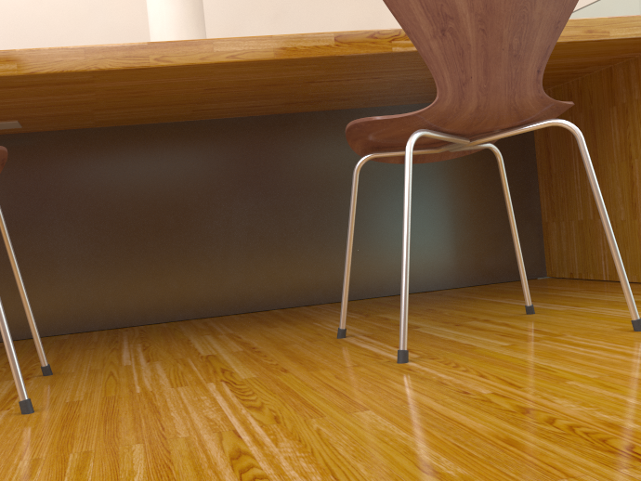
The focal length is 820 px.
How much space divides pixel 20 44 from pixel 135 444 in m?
7.32

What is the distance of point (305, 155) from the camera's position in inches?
93.9

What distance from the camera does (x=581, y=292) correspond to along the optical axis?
206 cm

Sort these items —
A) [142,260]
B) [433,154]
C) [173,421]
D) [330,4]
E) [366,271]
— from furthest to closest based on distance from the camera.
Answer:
1. [330,4]
2. [366,271]
3. [142,260]
4. [433,154]
5. [173,421]

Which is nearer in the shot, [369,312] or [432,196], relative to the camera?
[369,312]

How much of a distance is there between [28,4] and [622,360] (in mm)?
7437

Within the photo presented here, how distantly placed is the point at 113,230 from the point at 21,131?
36cm

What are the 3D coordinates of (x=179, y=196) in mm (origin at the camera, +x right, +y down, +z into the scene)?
(-395, -124, 2297)

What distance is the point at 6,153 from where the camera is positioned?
1.33 m

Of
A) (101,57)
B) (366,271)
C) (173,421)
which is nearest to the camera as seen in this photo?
(173,421)

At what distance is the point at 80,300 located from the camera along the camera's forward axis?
223 cm

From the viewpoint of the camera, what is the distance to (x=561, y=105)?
141 centimetres

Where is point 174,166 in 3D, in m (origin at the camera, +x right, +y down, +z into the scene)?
(-0.41, -0.21, 2.29)

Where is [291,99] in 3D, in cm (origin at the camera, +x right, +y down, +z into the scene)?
(-8, -36, 214)

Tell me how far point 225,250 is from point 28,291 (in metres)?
0.55

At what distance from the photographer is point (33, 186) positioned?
2.20 meters

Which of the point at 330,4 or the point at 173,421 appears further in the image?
the point at 330,4

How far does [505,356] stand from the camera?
4.12 feet

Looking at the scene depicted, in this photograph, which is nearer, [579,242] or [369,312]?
[369,312]

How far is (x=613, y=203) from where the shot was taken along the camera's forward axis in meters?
2.20

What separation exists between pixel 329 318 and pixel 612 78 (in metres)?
0.95

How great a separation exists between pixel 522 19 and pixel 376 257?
117 centimetres

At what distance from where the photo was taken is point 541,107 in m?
1.39
